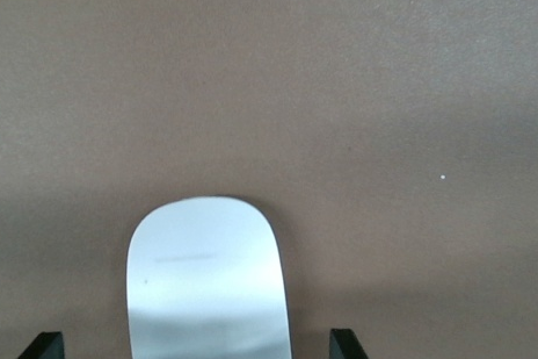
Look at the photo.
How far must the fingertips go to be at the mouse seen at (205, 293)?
1.7 centimetres
